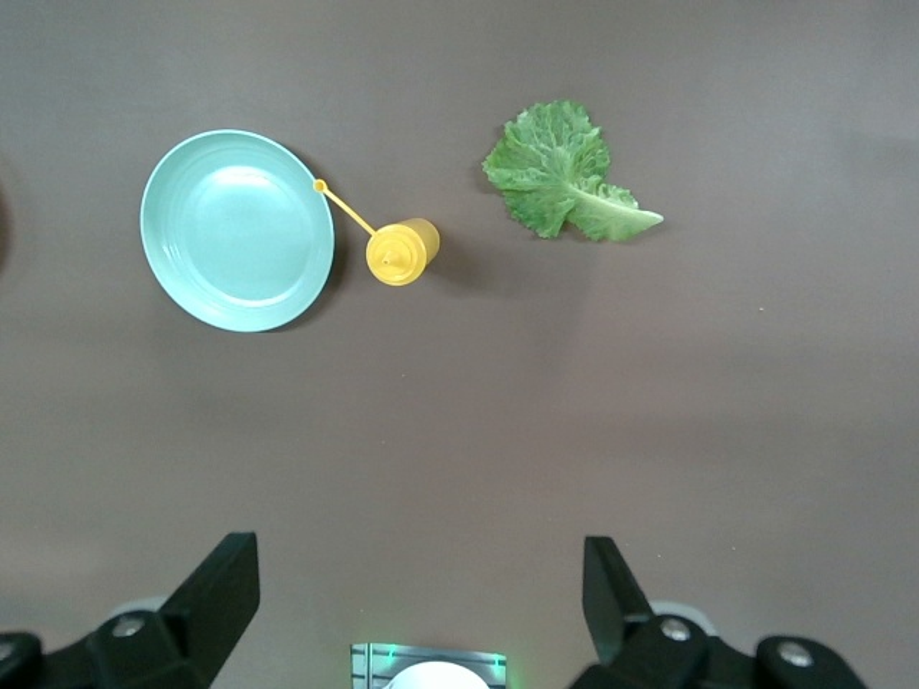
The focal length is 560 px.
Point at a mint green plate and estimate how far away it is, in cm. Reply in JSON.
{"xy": [237, 237], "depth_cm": 57.4}
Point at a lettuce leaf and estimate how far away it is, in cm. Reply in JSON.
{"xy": [547, 164], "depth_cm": 52.8}
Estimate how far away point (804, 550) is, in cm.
63.1
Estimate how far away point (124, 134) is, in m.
0.560
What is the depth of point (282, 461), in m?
0.641
